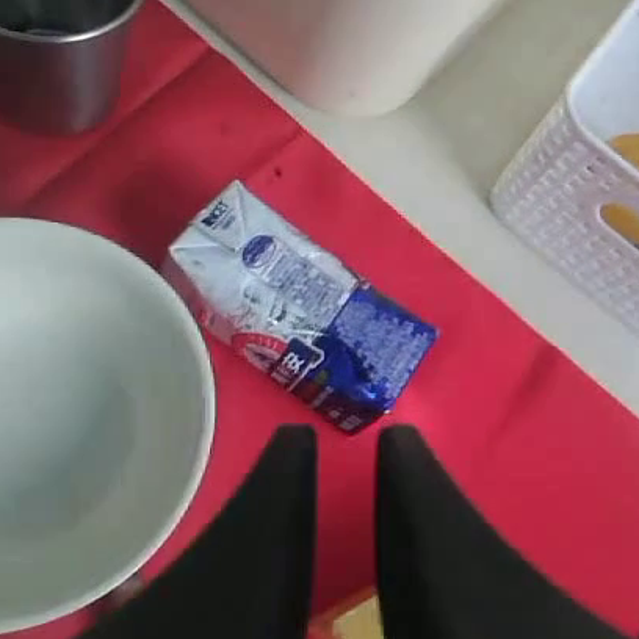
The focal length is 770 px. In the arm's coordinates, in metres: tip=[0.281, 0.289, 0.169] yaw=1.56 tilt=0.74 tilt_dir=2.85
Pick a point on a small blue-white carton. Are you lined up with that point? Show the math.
Small blue-white carton: at (299, 314)
Where the gripper would land if it went straight down: (213, 521)
Error right in the picture ≈ 0.022 m
Error up in the picture ≈ 0.072 m
Picture right, in the arm's axes = (cos(yaw), sin(yaw)) = (cos(1.56), sin(1.56)) = (0.011, 1.000)
Picture up, in the arm's axes = (-sin(yaw), cos(yaw)) = (-1.000, 0.011)
Move = error right × picture right + error up × picture up = 0.022 × (0.011, 1.000) + 0.072 × (-1.000, 0.011) = (-0.072, 0.023) m
Goal = tip + move = (0.281, 0.289) + (-0.072, 0.023) = (0.209, 0.312) m
Length of the move = √((-0.072)² + 0.023²) = 0.076 m
Lined up (within 0.02 m)? 0.076 ≥ 0.02, so no
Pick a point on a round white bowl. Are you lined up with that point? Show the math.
Round white bowl: at (2, 423)
Where the gripper would land if it went straight down: (213, 521)
Error right in the picture ≈ -0.078 m
Error up in the picture ≈ 0.033 m
Picture right, in the arm's axes = (cos(yaw), sin(yaw)) = (cos(1.56), sin(1.56)) = (0.011, 1.000)
Picture up, in the arm's axes = (-sin(yaw), cos(yaw)) = (-1.000, 0.011)
Move = error right × picture right + error up × picture up = -0.078 × (0.011, 1.000) + 0.033 × (-1.000, 0.011) = (-0.034, -0.078) m
Goal = tip + move = (0.281, 0.289) + (-0.034, -0.078) = (0.247, 0.211) m
Length of the move = √((-0.034)² + (-0.078)²) = 0.085 m
Lined up (within 0.02 m)? 0.085 ≥ 0.02, so no
